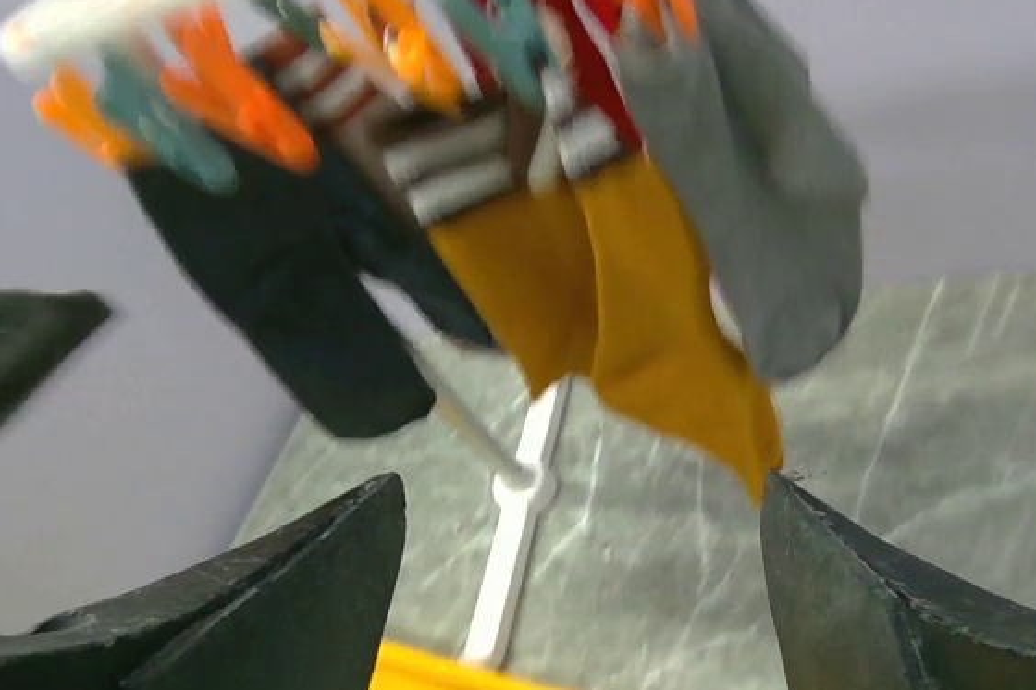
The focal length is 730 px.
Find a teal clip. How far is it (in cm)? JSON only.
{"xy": [513, 45], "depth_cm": 24.6}
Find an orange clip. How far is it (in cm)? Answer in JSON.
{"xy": [65, 106], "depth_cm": 31.9}
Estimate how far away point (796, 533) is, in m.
0.121
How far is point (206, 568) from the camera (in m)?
0.097
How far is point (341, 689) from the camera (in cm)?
11.5
